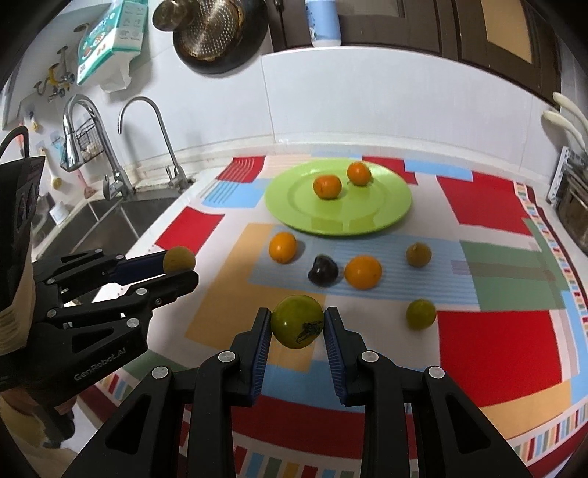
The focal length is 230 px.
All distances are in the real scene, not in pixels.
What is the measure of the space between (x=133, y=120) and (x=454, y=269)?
2.712ft

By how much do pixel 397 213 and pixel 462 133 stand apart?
11.23 inches

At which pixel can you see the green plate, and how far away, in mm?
(368, 224), 260 mm

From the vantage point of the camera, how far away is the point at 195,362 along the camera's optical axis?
0.18 metres

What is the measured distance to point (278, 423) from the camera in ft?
0.44

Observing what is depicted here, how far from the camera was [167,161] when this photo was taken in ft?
1.76

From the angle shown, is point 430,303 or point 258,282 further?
point 258,282

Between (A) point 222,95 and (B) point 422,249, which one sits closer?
(B) point 422,249

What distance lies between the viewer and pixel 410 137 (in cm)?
36.9

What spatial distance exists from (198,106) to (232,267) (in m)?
0.43

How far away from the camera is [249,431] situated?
130mm

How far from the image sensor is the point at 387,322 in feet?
0.61

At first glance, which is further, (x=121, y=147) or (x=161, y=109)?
(x=121, y=147)

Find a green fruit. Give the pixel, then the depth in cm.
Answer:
[298,322], 10.5 cm

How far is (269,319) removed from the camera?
11.1cm

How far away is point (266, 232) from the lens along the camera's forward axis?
0.970 feet

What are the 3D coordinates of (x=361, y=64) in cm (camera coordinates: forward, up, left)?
(29.3, 34.1, -11.7)

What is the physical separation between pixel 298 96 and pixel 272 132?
0.334 feet

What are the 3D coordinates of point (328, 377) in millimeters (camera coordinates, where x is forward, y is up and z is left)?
(159, -98, -25)
